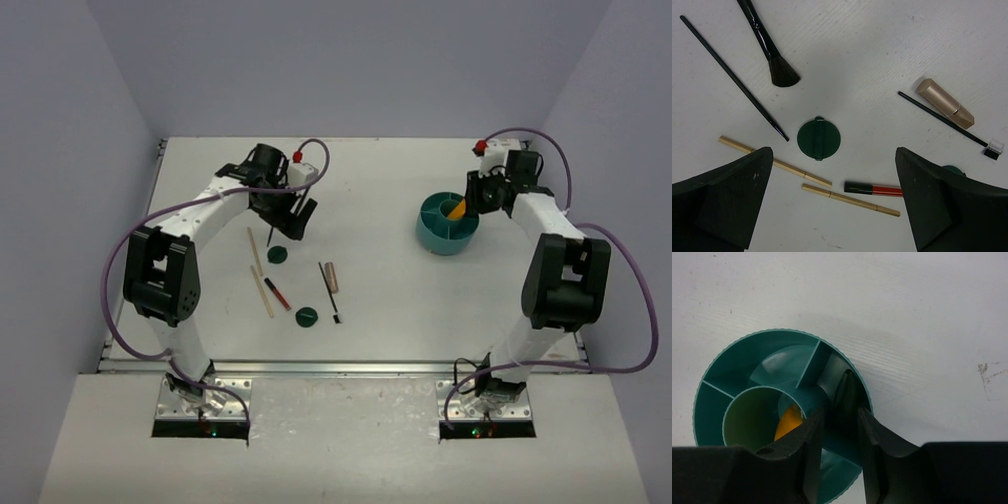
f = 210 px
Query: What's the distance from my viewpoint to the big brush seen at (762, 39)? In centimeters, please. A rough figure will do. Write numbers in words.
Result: Twenty-one centimetres
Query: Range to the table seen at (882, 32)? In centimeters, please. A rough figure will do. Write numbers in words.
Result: Twenty-two centimetres
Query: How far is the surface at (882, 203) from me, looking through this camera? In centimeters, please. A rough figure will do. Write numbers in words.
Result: Thirty centimetres
